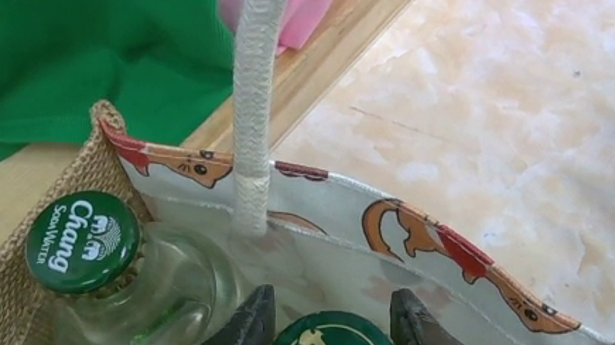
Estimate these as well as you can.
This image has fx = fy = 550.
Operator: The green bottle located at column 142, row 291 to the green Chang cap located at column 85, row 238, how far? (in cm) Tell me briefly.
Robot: Around 2 cm, point to point.
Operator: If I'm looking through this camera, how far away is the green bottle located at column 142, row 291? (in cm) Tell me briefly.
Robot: Approximately 14 cm.
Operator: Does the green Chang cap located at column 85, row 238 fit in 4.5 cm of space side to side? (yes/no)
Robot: Yes
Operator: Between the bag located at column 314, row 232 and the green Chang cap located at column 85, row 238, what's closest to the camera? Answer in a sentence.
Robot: The closer one is the green Chang cap.
